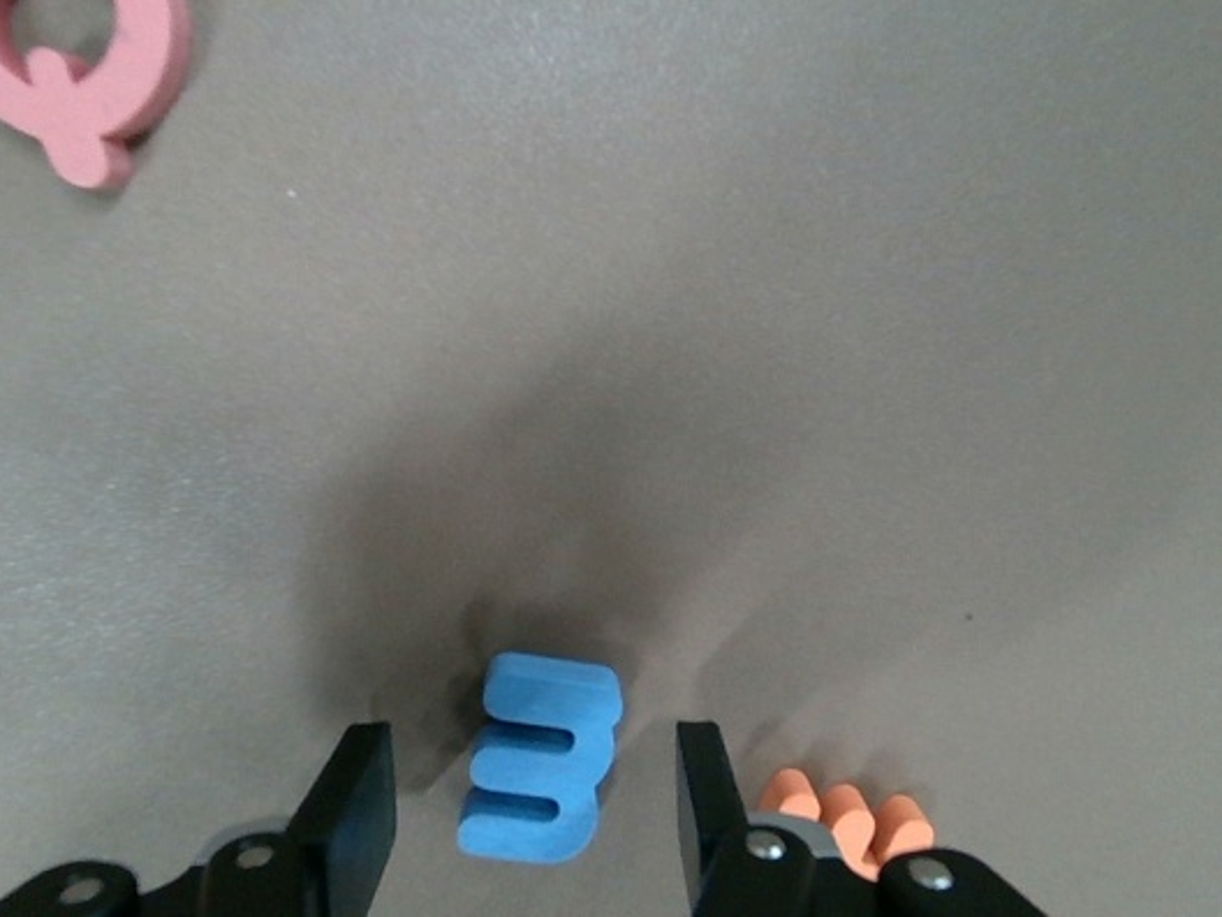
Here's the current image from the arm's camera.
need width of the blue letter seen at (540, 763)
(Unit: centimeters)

2.3cm.

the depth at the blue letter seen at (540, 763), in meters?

0.154m.

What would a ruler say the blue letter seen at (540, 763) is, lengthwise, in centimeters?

3.8cm.

